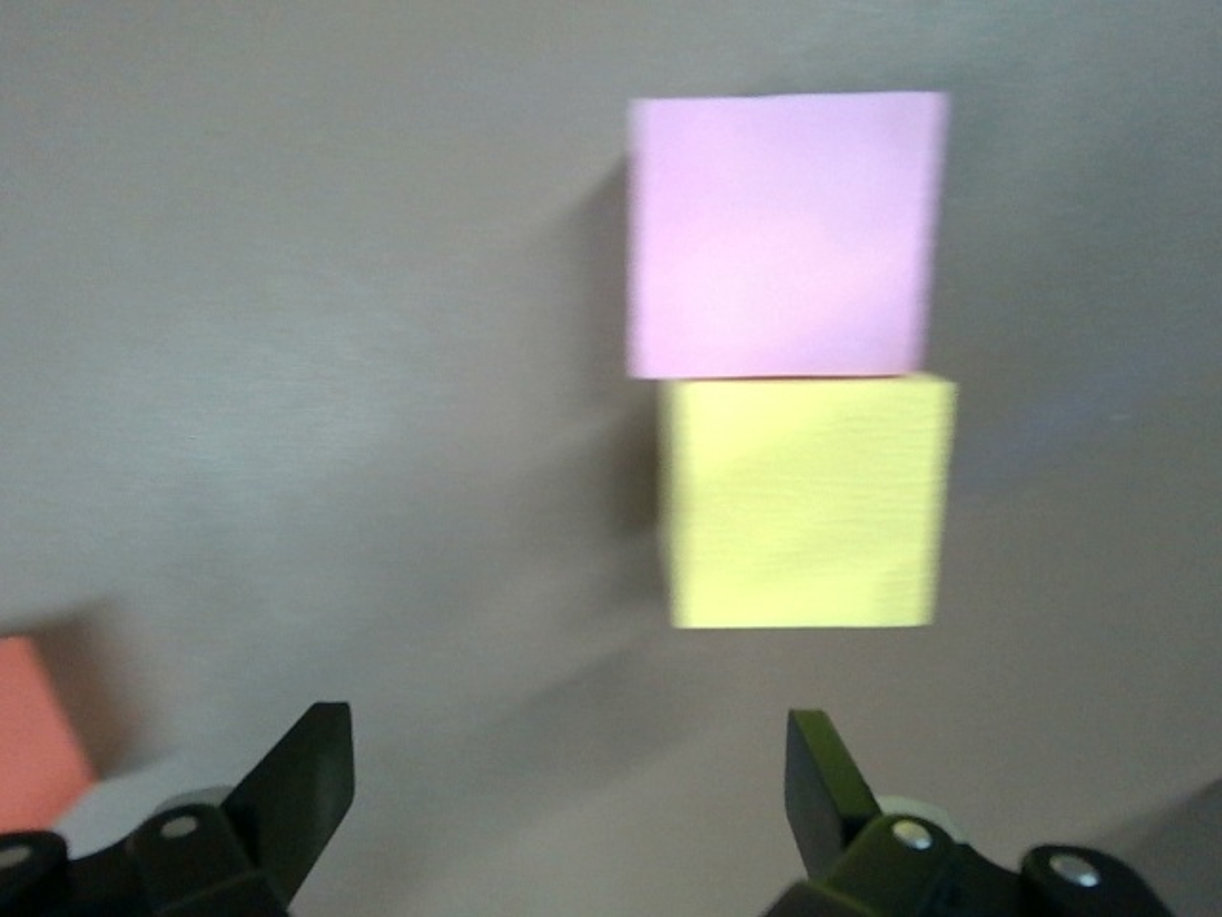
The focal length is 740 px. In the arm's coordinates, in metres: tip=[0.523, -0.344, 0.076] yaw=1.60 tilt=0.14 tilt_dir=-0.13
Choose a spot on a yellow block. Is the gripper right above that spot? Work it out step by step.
Yellow block: pixel (804, 499)
Where the gripper would land: (591, 597)
Offset right in the picture ≈ 0.054 m
Offset up in the picture ≈ 0.050 m
Picture right, in the arm's axes = (cos(yaw), sin(yaw)) = (cos(1.60), sin(1.60)) = (-0.029, 1.000)
Picture up, in the arm's axes = (-sin(yaw), cos(yaw)) = (-1.000, -0.029)
Move = offset right × picture right + offset up × picture up = 0.054 × (-0.029, 1.000) + 0.050 × (-1.000, -0.029) = (-0.052, 0.053) m
Goal = tip + move = (0.523, -0.344) + (-0.052, 0.053) = (0.471, -0.291) m
Length of the move = √((-0.052)² + 0.053²) = 0.074 m
Lined up (within 0.02 m)? 0.074 ≥ 0.02, so no
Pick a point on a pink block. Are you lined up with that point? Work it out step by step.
Pink block: pixel (781, 234)
Where the gripper would land: (591, 597)
Offset right in the picture ≈ 0.048 m
Offset up in the picture ≈ 0.110 m
Picture right, in the arm's axes = (cos(yaw), sin(yaw)) = (cos(1.60), sin(1.60)) = (-0.029, 1.000)
Picture up, in the arm's axes = (-sin(yaw), cos(yaw)) = (-1.000, -0.029)
Move = offset right × picture right + offset up × picture up = 0.048 × (-0.029, 1.000) + 0.110 × (-1.000, -0.029) = (-0.111, 0.045) m
Goal = tip + move = (0.523, -0.344) + (-0.111, 0.045) = (0.412, -0.299) m
Length of the move = √((-0.111)² + 0.045²) = 0.120 m
Lined up (within 0.02 m)? 0.120 ≥ 0.02, so no
